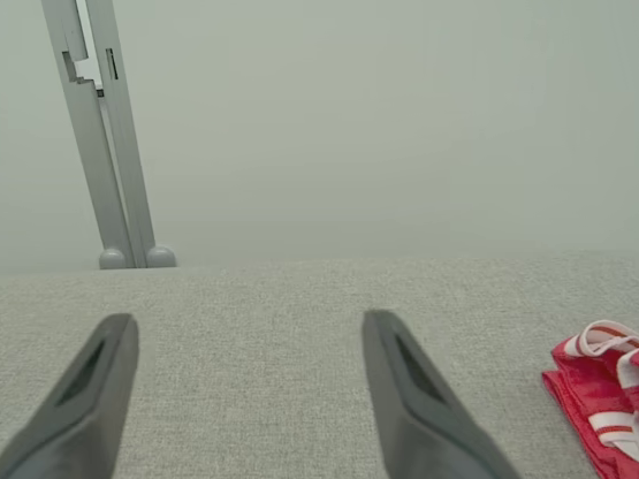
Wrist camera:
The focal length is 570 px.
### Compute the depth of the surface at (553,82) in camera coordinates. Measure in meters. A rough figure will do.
Its depth is about 0.72 m.

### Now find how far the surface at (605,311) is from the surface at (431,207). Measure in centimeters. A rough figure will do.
I'd say 40 cm.

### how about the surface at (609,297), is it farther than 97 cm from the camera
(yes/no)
No.

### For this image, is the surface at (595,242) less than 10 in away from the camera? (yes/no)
No.

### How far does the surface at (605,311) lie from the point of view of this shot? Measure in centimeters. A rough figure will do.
Roughly 39 cm from the viewpoint.

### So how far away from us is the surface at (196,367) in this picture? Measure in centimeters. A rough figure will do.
Looks like 33 cm.

